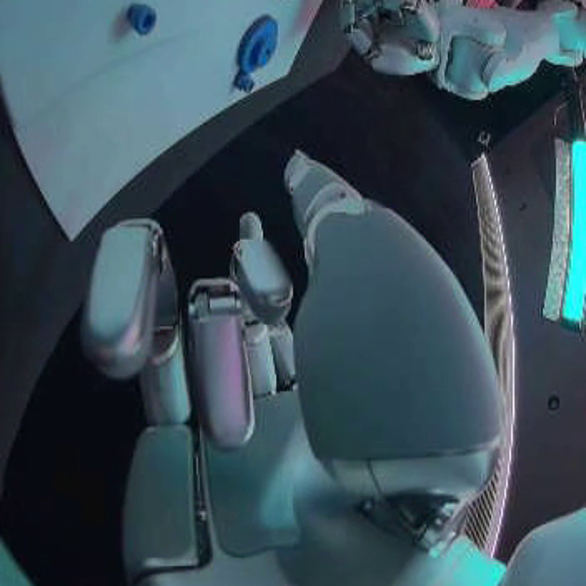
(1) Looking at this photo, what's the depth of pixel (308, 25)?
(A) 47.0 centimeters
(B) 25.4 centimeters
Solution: B
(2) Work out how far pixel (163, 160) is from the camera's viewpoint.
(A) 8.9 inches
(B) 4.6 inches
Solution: A
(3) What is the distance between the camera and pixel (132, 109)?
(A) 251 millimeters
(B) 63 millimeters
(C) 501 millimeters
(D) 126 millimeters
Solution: D
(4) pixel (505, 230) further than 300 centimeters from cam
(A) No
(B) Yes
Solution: A
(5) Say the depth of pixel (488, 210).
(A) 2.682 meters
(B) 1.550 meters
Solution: B
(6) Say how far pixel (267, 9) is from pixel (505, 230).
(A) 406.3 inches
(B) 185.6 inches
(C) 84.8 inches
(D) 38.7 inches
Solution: C
